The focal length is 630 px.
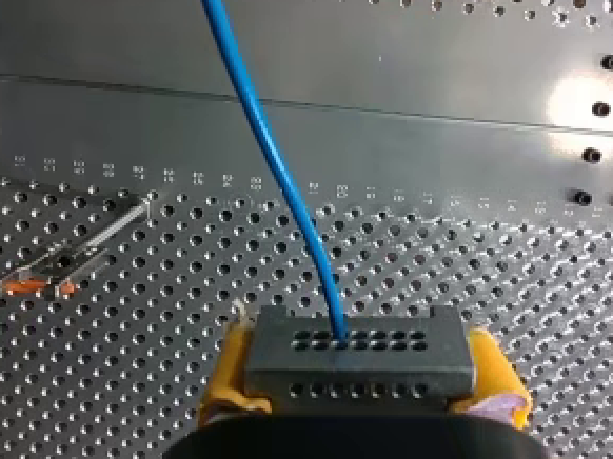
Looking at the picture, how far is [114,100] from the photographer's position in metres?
0.43

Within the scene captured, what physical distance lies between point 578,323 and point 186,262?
293 mm

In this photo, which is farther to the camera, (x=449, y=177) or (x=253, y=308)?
(x=253, y=308)

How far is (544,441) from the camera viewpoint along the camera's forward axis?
0.48m

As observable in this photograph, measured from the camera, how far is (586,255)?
44.4 centimetres

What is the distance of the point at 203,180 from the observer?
1.463 feet

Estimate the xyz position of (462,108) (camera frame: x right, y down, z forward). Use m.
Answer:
(0.104, -0.081, 0.422)

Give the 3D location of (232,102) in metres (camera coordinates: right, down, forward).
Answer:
(-0.049, -0.085, 0.432)

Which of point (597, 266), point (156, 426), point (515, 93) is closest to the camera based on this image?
point (515, 93)

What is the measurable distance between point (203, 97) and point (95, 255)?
0.14 m

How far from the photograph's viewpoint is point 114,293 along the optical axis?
47.1 centimetres

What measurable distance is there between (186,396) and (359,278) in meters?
0.16

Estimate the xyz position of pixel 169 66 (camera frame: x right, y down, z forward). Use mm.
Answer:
(-89, -106, 427)

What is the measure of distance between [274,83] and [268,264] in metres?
0.13

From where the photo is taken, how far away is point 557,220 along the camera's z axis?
43.8cm

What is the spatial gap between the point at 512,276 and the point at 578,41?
0.17 meters

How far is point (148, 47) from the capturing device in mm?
424

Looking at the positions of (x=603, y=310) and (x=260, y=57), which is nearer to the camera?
(x=260, y=57)

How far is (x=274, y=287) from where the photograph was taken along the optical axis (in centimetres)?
46.3

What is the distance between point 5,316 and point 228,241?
17.4 cm

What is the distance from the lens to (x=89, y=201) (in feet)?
1.49

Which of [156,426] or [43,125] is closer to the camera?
[43,125]

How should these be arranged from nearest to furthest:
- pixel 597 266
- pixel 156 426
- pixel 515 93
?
1. pixel 515 93
2. pixel 597 266
3. pixel 156 426
